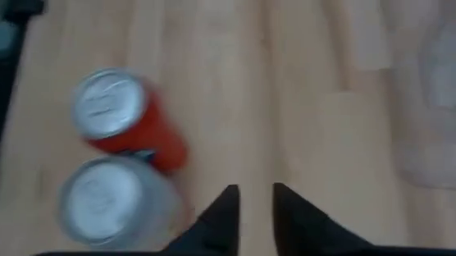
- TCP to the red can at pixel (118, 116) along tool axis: 7.9 cm
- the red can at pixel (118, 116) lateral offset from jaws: left: 8.2 cm
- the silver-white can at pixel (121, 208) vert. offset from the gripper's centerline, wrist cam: down: 3.3 cm
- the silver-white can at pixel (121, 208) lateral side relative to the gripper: left
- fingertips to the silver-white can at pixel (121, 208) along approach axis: 4.0 cm
